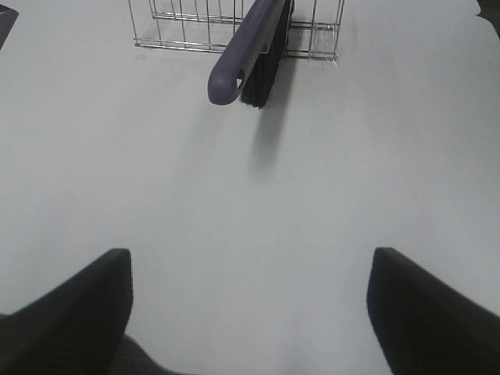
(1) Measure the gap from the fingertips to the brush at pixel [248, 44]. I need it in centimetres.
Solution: 28.5 cm
